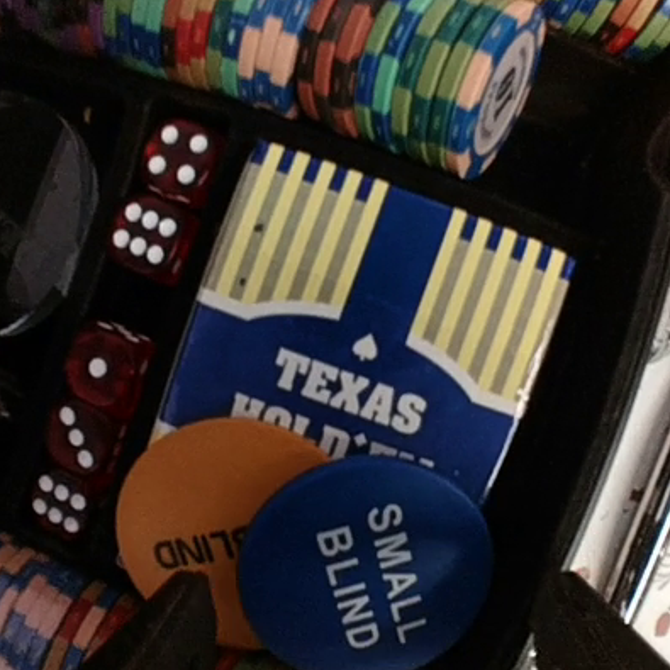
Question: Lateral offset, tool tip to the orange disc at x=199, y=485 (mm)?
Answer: left by 32

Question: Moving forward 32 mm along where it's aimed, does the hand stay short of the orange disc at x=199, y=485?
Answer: no

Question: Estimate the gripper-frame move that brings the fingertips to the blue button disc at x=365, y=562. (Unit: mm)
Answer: left by 2, up by 4, forward by 6

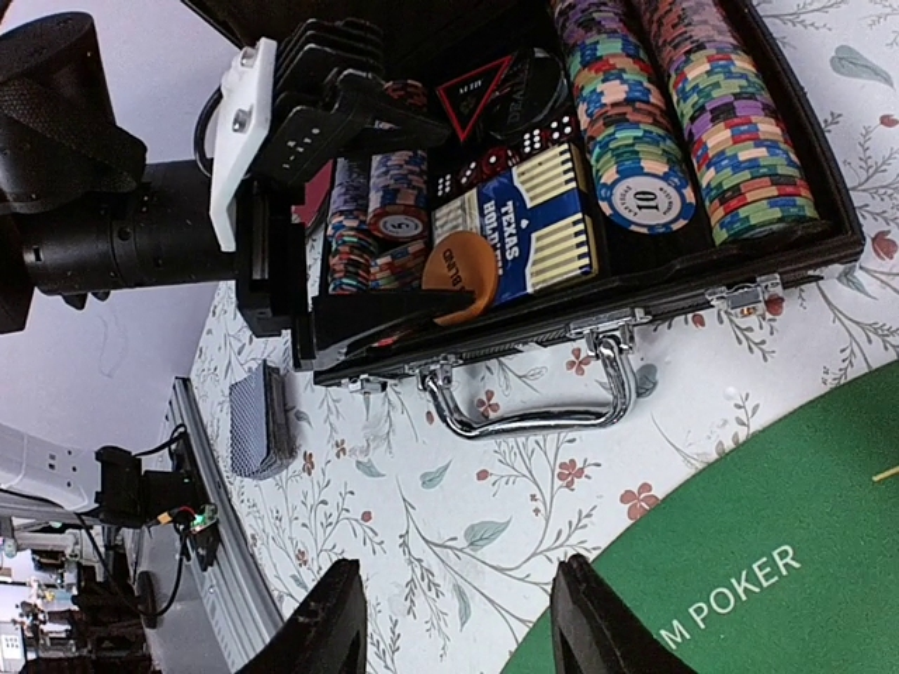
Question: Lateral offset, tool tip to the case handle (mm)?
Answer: right by 59

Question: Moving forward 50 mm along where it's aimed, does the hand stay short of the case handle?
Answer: yes

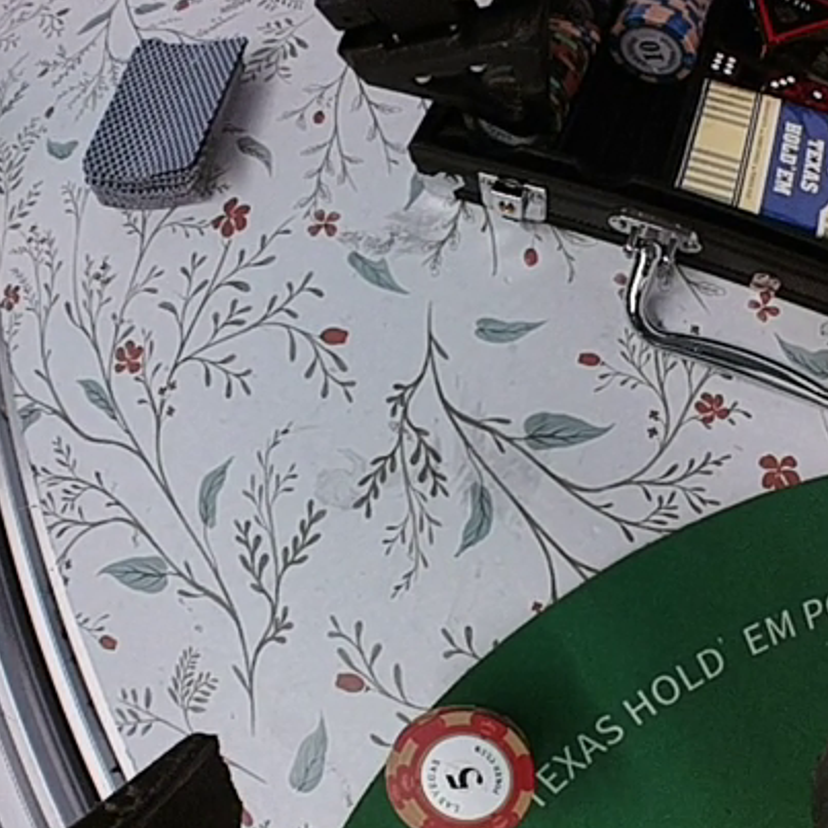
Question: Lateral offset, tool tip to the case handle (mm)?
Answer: right by 50

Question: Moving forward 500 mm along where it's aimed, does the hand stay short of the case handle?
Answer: no

